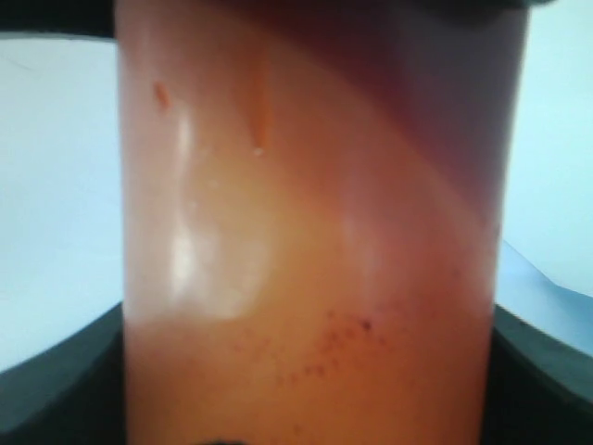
Q: Which is at a greater distance from the camera, the spot at [322, 167] or the spot at [580, 110]?
A: The farther one is the spot at [580, 110].
Q: What's the depth to the bottle near [306, 233]?
A: The depth is 0.062 m.
Q: what is distance of the spot at [307, 322] to the camera
A: The camera is 0.063 m from the spot at [307, 322].
Q: How far is it from the bottle near [306, 233] over to the spot at [322, 167]?
A: That's roughly 0.009 m.
Q: How far into the scene is the spot at [304, 345], counting from the camera?
A: The spot at [304, 345] sits about 0.063 m away.
Q: From the spot at [580, 110], how far is the spot at [536, 346]?
A: I'd say 0.287 m.
Q: How far does the spot at [70, 354] lie from the point of view of this shot?
A: Close to 0.072 m.
